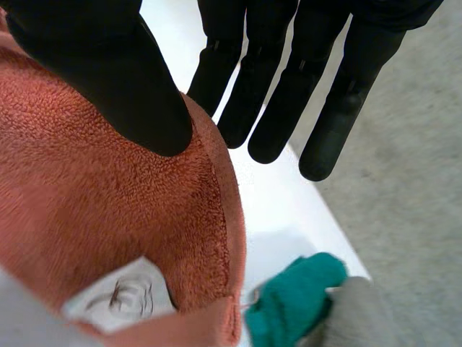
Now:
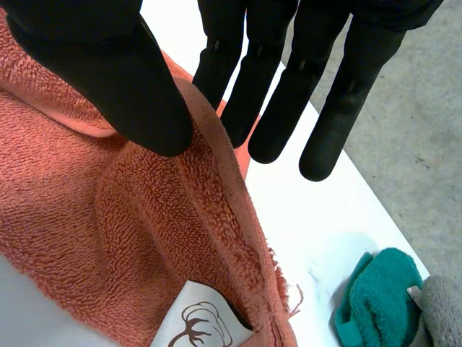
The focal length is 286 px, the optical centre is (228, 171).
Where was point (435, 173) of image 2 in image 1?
[379, 187]
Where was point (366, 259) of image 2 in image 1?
[299, 261]
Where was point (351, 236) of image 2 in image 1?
[289, 239]
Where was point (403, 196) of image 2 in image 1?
[352, 208]
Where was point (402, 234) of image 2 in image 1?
[349, 245]
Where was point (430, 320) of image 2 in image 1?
[330, 311]
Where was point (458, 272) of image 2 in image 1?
[398, 282]
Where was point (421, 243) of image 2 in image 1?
[366, 254]
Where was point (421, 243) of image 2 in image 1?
[367, 254]
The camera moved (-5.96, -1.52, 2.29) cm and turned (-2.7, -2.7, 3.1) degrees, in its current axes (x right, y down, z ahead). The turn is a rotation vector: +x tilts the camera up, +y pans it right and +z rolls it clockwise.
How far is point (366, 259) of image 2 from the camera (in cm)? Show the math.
Match in image 1: (299, 261)
Lens distortion: small
With the camera's turn undone = (299, 261) rotated by (2.7, 2.7, -3.1) degrees = (317, 243)
Shift in x = 317 − 366 = -49 px
Pixels from centre = 317 − 228 = 89 px
Depth = (focal length × move right − pixels from centre × move ahead) ÷ shift = (286 × (-5.96) − 89 × 2.29) ÷ (-49) = (-1704.56 − 203.81) ÷ (-49) = -1908.37 ÷ (-49) = 38.9 cm
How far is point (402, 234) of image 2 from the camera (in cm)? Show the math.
Match in image 1: (349, 245)
Lens distortion: small
With the camera's turn undone = (349, 245) rotated by (2.7, 2.7, -3.1) degrees = (367, 225)
Shift in x = 367 − 402 = -35 px
Pixels from centre = 367 − 228 = 139 px
Depth = (focal length × move right − pixels from centre × move ahead) ÷ shift = (286 × (-5.96) − 139 × 2.29) ÷ (-35) = (-1704.56 − 318.31) ÷ (-35) = -2022.87 ÷ (-35) = 57.8 cm
